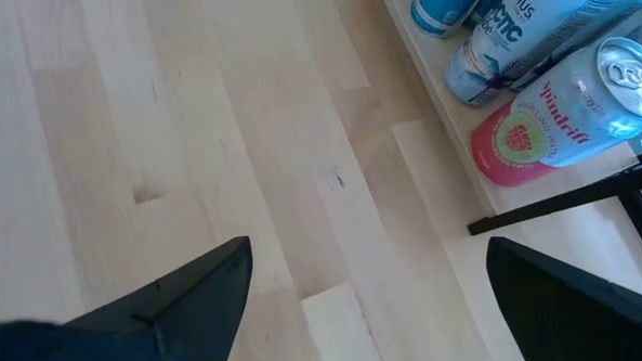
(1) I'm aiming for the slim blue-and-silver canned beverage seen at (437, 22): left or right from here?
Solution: Right.
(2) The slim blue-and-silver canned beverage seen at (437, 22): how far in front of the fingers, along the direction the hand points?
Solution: Roughly 26.9 cm.
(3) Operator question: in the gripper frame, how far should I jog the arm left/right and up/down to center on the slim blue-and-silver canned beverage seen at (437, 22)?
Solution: Right 7.8 cm, then up 9.4 cm.
